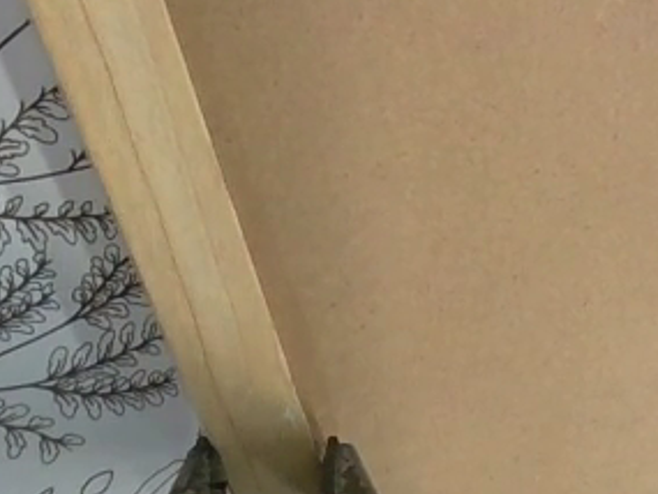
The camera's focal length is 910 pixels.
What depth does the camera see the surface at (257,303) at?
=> 13.6 cm
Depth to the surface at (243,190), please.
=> 13.7 cm
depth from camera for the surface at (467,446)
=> 16.8 cm
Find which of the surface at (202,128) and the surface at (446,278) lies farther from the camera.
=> the surface at (446,278)
